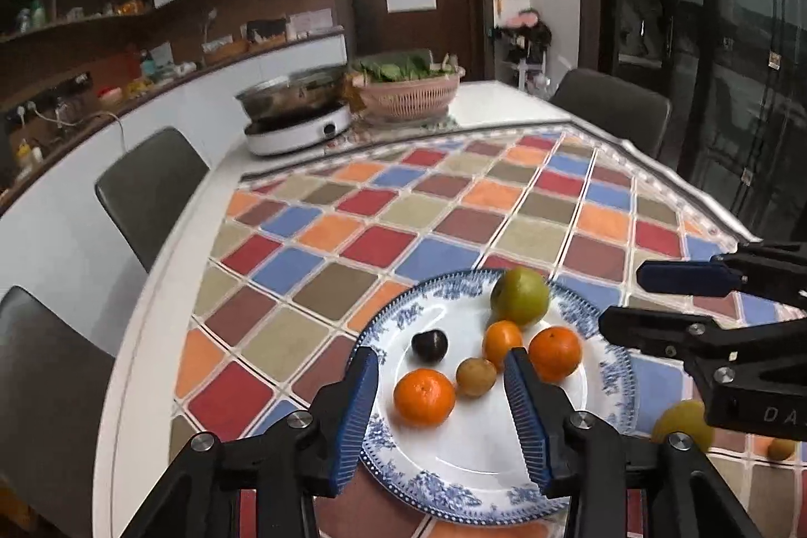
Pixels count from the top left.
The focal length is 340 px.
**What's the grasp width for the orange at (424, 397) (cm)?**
Probably around 4.0 centimetres.

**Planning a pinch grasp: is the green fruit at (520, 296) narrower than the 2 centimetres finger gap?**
nope

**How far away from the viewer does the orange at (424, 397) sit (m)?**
The camera is 0.204 metres from the orange at (424, 397).

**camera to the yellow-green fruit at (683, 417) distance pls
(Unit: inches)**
Roughly 6.4 inches from the viewpoint.

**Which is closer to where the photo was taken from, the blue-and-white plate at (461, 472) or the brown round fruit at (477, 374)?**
That's the blue-and-white plate.

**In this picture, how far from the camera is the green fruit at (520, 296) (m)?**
0.251 metres or so.

